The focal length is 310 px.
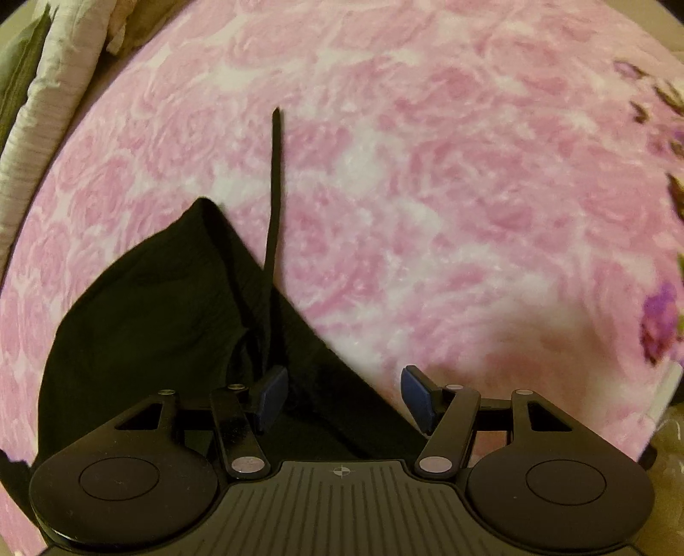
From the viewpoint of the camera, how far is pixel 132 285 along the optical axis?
0.240 m

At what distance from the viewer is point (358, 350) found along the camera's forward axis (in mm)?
188

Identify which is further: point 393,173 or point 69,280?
point 69,280

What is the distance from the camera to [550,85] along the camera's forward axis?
180 mm

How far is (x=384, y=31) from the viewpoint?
0.227 m

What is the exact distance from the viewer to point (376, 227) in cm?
19.8

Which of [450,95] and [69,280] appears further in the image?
[69,280]

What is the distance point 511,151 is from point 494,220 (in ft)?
0.190

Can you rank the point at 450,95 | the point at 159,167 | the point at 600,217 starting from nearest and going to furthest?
1. the point at 600,217
2. the point at 450,95
3. the point at 159,167

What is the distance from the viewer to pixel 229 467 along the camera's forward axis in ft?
0.174

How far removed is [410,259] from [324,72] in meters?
0.193

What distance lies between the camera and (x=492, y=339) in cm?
16.9

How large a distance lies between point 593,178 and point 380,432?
230mm

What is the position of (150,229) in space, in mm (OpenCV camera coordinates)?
(-177, -59, 251)

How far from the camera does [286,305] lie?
0.664 ft

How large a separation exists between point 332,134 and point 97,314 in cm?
27.6

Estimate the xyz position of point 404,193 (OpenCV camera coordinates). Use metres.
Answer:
(0.042, -0.066, 0.197)

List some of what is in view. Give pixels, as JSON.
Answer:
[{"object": "green pillow", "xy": [17, 73]}]
